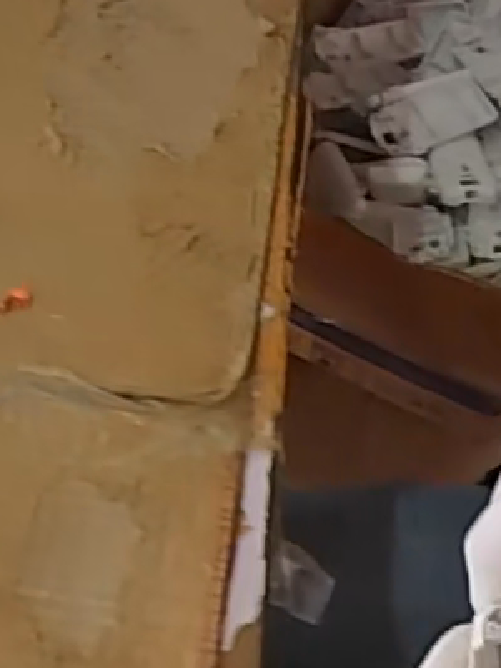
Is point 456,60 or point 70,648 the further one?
point 456,60

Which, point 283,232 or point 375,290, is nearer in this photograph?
point 283,232

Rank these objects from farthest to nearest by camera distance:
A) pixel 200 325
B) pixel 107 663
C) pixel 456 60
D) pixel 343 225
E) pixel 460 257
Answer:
pixel 456 60
pixel 460 257
pixel 343 225
pixel 200 325
pixel 107 663

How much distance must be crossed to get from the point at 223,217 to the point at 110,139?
0.077 m

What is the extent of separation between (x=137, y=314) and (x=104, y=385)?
0.122 ft

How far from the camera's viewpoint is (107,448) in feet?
1.298

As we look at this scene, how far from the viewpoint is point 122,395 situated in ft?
1.330

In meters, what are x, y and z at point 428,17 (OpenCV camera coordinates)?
(0.151, -0.269, 0.779)

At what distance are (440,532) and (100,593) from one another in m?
0.231

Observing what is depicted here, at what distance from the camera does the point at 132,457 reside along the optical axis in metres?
0.394

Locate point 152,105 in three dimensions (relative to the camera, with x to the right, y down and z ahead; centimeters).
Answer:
(-5.1, -11.9, 47.7)

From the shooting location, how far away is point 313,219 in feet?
2.007

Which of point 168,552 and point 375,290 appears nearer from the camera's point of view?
point 168,552

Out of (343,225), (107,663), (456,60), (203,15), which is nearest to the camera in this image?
(107,663)

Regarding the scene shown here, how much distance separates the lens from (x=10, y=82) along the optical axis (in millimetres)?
484

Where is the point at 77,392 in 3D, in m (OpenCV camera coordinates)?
(-0.076, 0.025, 0.406)

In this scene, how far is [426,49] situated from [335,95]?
95mm

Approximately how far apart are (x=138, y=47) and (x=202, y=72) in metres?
0.042

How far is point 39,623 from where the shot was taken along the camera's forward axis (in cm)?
36.7

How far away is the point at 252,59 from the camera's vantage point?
0.488 meters

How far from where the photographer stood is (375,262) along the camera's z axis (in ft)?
2.037

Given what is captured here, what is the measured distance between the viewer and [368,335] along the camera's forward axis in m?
0.729
